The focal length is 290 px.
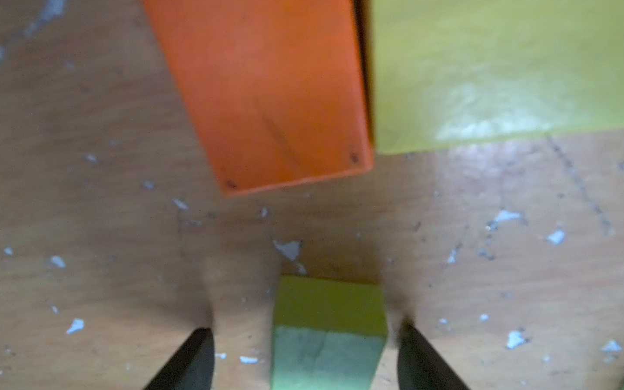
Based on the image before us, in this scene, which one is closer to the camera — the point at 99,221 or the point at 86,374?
the point at 99,221

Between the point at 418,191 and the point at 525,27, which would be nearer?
the point at 525,27

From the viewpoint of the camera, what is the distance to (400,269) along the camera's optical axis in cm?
8.2

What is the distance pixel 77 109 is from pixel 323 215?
0.059 meters

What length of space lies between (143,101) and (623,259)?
120 millimetres

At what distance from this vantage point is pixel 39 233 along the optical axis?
79mm

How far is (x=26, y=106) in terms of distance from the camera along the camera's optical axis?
60 millimetres

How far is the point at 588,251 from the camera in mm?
77

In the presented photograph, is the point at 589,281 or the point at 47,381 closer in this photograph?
the point at 589,281

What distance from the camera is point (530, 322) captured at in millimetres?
92

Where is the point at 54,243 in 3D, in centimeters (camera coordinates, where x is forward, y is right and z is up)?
(8.1, -7.3, -1.3)

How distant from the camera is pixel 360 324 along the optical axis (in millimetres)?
76

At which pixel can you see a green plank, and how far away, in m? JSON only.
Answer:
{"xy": [323, 370], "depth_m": 0.080}

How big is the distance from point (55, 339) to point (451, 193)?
140mm

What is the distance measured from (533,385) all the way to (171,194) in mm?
134

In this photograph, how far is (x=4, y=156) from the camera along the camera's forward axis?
6.6 centimetres

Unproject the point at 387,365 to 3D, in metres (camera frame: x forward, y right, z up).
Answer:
(0.106, 0.026, -0.055)

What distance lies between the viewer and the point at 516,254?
0.078 m
